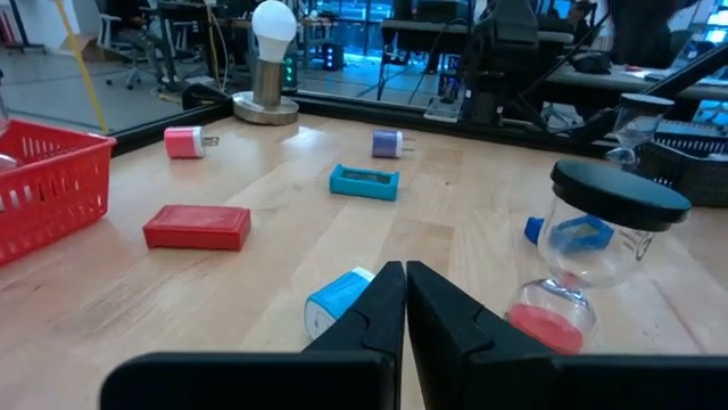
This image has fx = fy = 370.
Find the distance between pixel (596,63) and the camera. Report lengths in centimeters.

87.3 centimeters

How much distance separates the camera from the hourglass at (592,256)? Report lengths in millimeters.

137 millimeters

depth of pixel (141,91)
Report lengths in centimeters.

366.8 centimeters

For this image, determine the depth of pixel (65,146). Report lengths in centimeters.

26.2 centimeters

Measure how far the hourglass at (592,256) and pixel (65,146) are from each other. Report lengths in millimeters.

332 millimeters

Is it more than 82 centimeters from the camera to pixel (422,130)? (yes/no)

No

